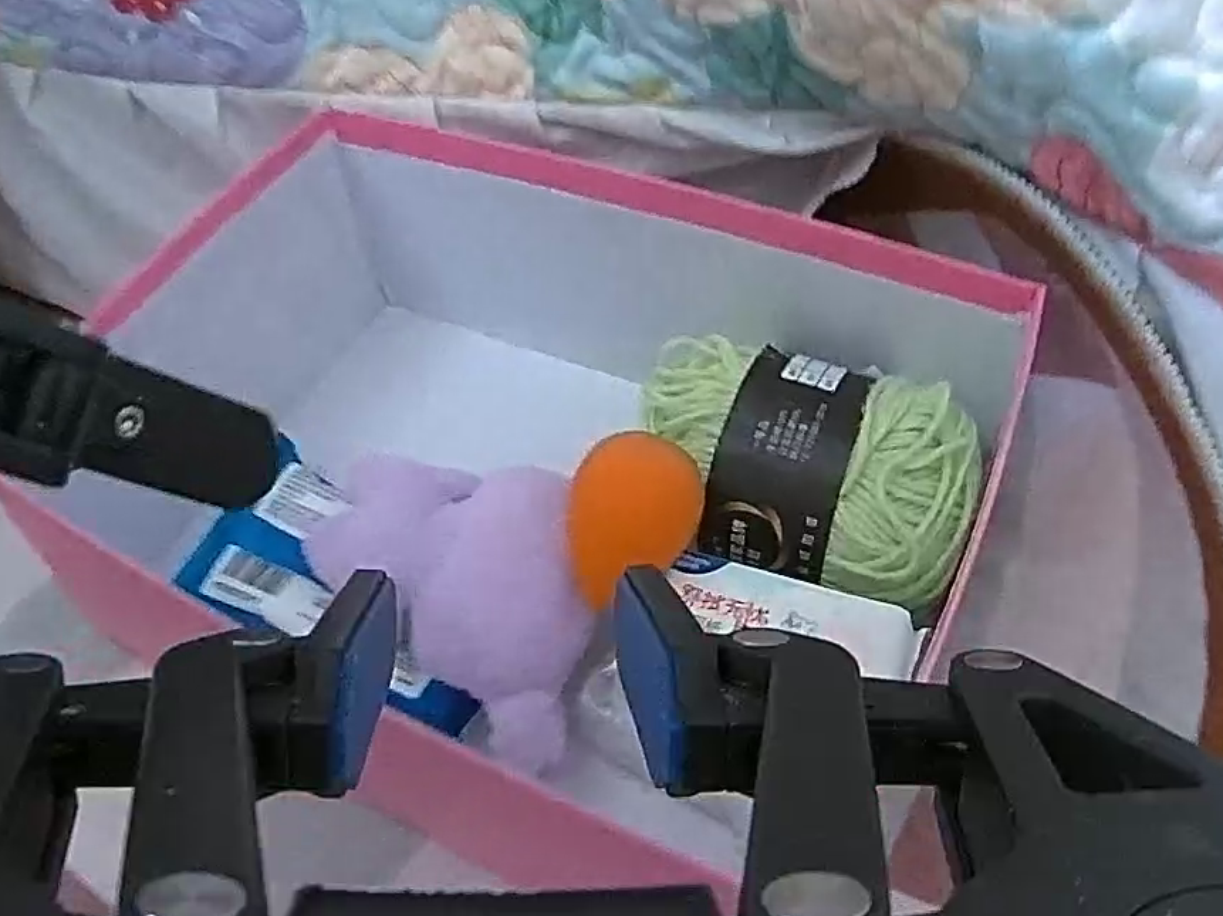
The orange ball — how wide is it in reality (mm)? -> About 45mm.
Between the orange ball and the pink box, which is at greater depth? -> The pink box, it's more distant.
Q: distance between the pink box at (406, 290) and the green yarn at (912, 476) (mm)? -> Roughly 249mm.
